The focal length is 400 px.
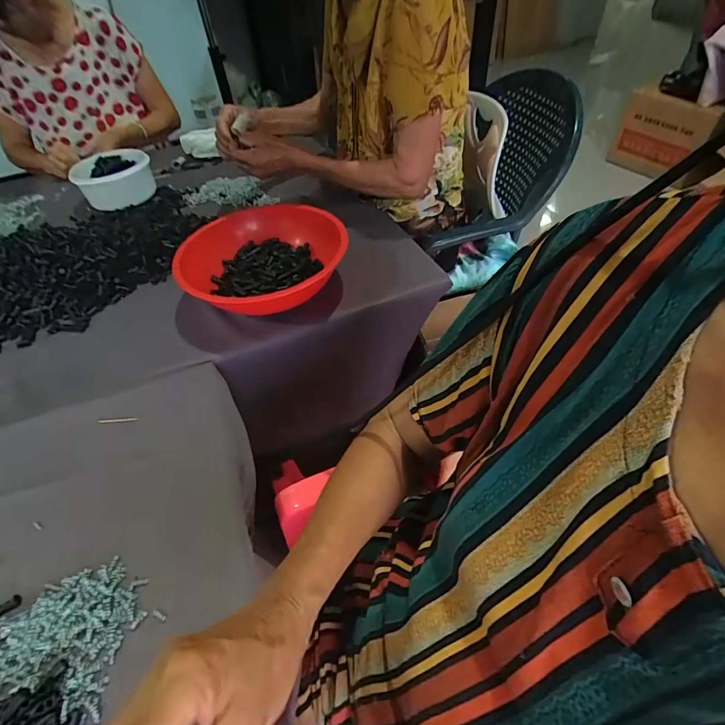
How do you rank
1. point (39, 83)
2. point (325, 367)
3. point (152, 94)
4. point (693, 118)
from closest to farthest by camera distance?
point (325, 367) → point (39, 83) → point (152, 94) → point (693, 118)

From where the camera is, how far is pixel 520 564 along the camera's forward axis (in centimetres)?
21.9

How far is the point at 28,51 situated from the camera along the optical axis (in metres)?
0.92

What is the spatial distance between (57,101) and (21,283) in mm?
688

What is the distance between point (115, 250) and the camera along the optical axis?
2.218 feet

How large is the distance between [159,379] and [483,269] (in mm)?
661

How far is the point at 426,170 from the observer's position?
73.0 cm

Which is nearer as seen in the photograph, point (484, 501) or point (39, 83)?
point (484, 501)

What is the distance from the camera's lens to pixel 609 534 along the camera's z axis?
0.18 m

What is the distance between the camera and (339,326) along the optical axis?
0.60 m

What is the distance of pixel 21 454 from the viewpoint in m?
0.43

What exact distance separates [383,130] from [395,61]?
119mm

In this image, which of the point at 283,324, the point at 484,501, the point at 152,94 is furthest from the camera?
the point at 152,94

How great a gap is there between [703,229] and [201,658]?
12.35 inches

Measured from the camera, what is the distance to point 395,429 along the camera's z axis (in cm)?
36.8

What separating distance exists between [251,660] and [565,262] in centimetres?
27.0

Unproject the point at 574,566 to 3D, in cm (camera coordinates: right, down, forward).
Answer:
(10.0, 9.7, 18.9)

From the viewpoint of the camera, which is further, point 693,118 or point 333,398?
point 693,118

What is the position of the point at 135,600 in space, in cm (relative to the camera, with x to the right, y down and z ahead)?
(-19.4, 20.3, 34.1)

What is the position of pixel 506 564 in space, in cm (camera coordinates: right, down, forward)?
(8.1, 11.4, 22.5)

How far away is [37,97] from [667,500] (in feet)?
4.72

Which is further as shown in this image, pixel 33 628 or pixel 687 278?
pixel 33 628

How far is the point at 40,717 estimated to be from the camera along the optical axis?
0.28 m
